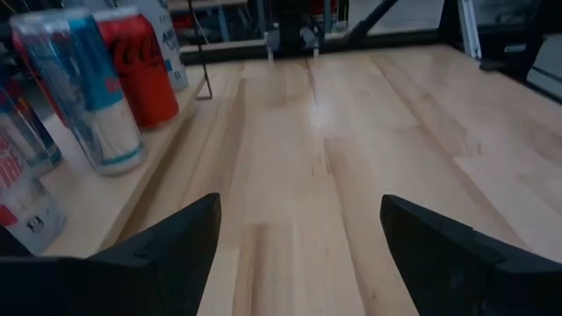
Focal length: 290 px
(1) What about the blue can located at (59, 34), within 30cm of the jaw tips?
Solution: yes
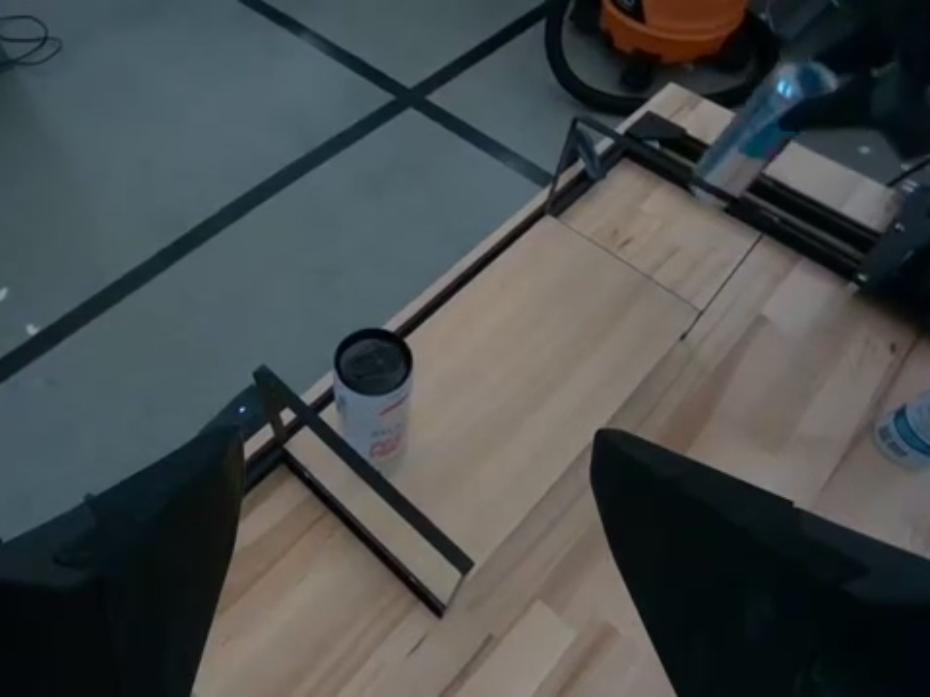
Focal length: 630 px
(2) What about the white can located at (371, 355), within 50cm of the jaw tips?
Solution: yes
